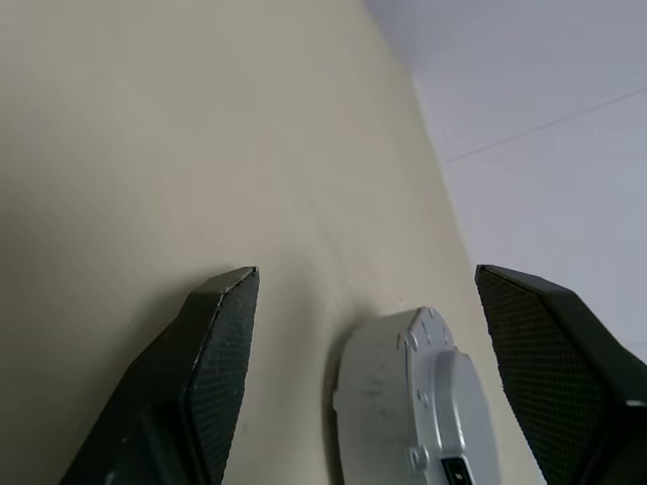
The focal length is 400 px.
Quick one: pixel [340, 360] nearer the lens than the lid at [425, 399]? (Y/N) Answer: N
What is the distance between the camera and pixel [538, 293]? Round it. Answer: 0.07 metres
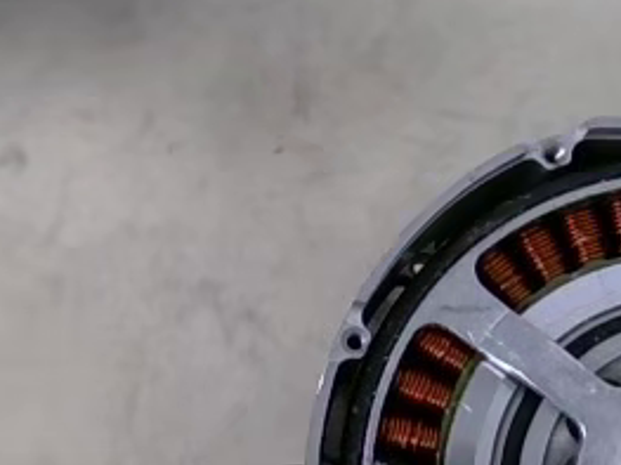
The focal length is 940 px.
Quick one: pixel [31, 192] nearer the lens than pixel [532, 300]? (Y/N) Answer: N
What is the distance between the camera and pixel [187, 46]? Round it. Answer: 0.19 metres
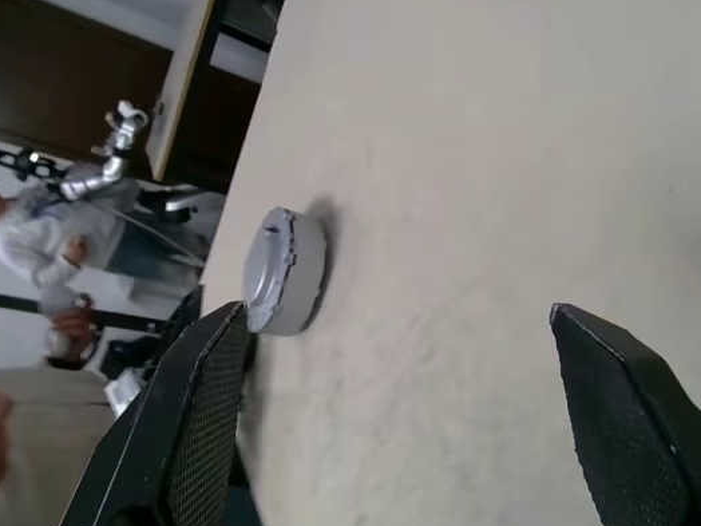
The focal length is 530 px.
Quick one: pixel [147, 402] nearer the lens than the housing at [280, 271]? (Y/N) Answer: Y
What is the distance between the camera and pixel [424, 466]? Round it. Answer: 0.22 metres
